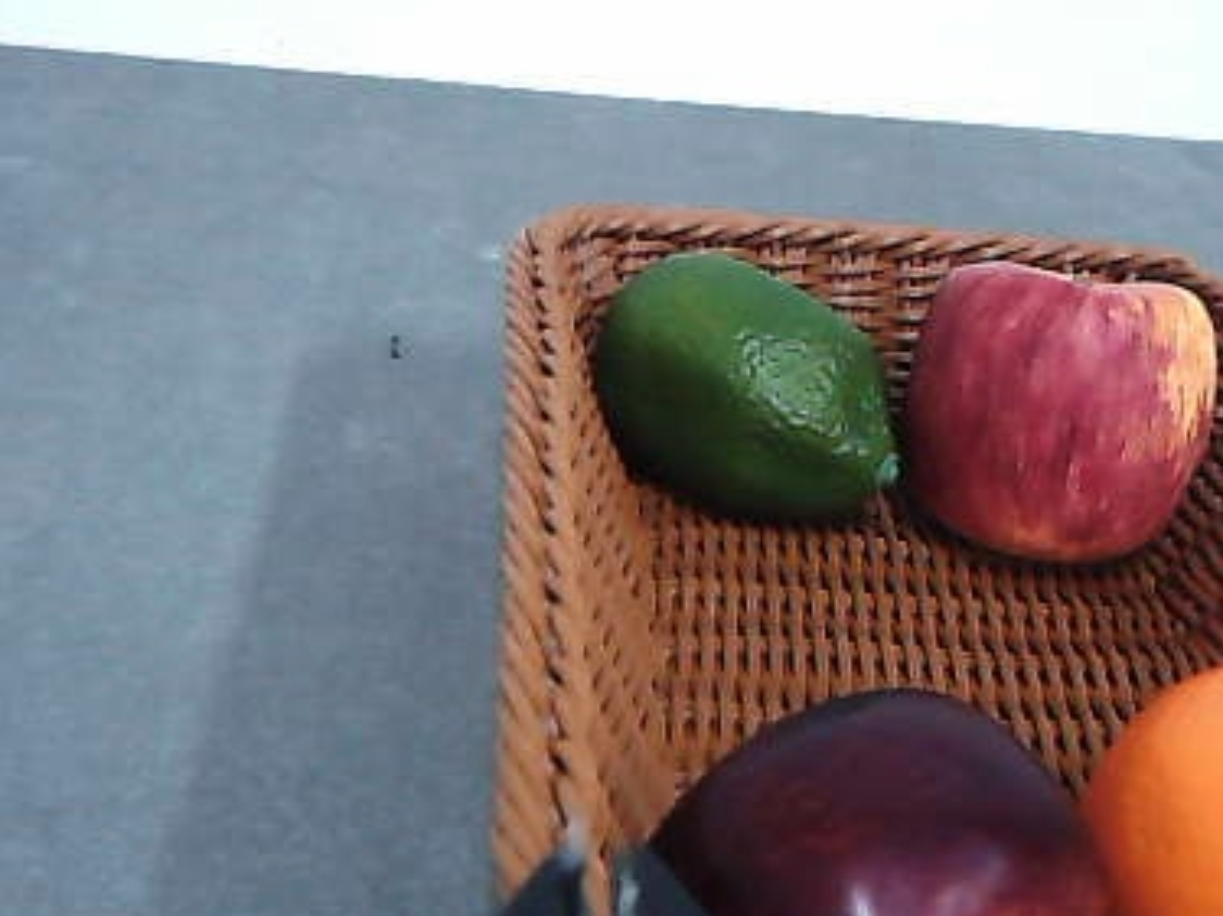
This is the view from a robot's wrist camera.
From end to end, how long is the green fruit @ (741, 389)? Answer in a sentence.
Answer: Judging from the image, the green fruit @ (741, 389) is about 84mm long.
Give the depth of the red-yellow apple relative to the camera. Answer in a sentence.
Answer: Along the camera's viewing axis, the red-yellow apple is 332mm out.
Compute the norm of the vector from the dark red fruit @ (898, 885) to the green fruit @ (741, 389). Answer in a sentence.
Answer: Measured in 3D, the distance from the dark red fruit @ (898, 885) to the green fruit @ (741, 389) is 172mm.
Would you say the green fruit @ (741, 389) is wider than 40mm?
Answer: yes
whats closer to the camera the green fruit @ (741, 389) or the dark red fruit @ (898, 885)
Answer in a sentence.
Answer: Of the green fruit @ (741, 389) and the dark red fruit @ (898, 885), the camera is closer to the dark red fruit.
